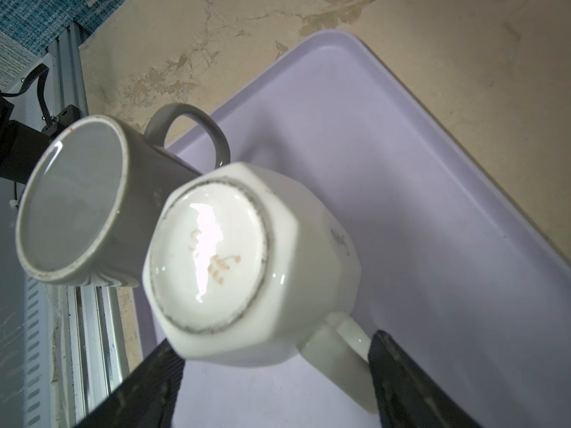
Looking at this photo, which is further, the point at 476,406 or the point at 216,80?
the point at 216,80

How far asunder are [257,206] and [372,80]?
18.2 centimetres

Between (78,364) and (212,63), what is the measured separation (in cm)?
32.9

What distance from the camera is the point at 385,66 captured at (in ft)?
0.67

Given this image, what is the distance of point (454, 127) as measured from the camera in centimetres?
17.2

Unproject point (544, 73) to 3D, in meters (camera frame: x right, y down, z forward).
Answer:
(0.169, -0.086, 0.163)

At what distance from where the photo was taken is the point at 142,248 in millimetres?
113

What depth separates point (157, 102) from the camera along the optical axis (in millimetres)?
292

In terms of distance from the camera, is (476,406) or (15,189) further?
(15,189)

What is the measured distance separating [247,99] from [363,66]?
0.11 meters

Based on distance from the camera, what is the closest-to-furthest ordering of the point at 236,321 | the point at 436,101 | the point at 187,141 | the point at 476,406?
the point at 236,321, the point at 476,406, the point at 436,101, the point at 187,141

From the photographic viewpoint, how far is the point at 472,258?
5.83 inches

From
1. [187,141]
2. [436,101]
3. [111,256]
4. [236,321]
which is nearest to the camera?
[236,321]

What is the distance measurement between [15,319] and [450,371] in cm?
43.8

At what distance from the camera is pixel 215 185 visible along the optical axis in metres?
0.08

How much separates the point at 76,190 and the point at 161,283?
0.09m

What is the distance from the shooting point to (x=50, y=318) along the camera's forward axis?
0.849 feet

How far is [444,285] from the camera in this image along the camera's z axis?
149 millimetres

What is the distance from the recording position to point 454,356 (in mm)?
139

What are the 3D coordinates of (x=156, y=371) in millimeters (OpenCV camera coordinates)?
(-39, 44, 71)

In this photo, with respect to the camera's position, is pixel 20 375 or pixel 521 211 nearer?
pixel 521 211

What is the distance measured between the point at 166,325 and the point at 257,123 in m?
0.19

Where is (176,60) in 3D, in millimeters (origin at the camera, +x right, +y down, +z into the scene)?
(-140, -183, 302)
